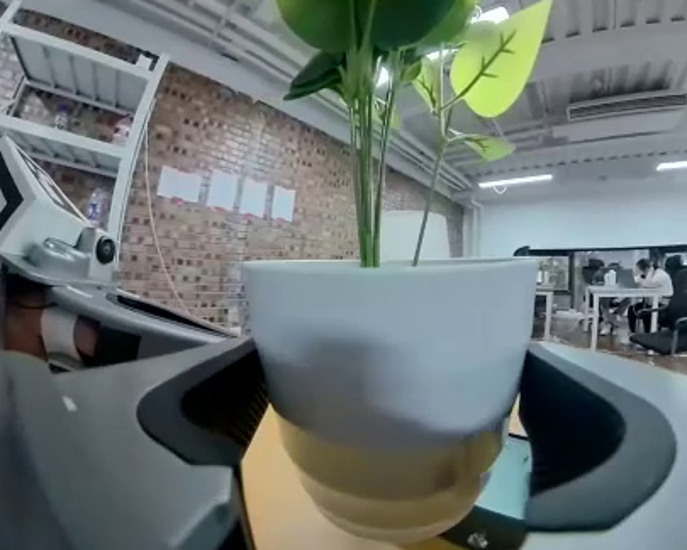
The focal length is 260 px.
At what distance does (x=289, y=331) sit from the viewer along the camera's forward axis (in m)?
0.087

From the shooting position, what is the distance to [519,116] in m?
2.277

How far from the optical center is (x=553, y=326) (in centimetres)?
325.4

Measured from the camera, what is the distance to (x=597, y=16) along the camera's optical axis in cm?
71.1

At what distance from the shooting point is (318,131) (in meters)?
2.431

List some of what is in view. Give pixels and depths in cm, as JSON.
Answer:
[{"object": "plain white pot", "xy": [392, 355], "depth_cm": 7.6}]

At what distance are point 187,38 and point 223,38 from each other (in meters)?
0.368

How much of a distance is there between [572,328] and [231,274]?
4.486 meters

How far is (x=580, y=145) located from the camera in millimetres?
2136

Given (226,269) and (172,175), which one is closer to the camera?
(172,175)

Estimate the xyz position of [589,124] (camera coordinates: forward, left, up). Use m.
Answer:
(1.651, -2.551, 1.493)

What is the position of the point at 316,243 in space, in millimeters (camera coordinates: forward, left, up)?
(2604, 274, 307)

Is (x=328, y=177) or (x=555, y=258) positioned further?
(x=555, y=258)

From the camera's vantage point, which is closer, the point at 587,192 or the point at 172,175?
the point at 172,175

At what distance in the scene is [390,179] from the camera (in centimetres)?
327.8

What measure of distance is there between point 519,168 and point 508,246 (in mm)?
1478

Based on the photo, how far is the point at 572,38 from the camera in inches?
38.83

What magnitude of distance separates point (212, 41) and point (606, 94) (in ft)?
12.727
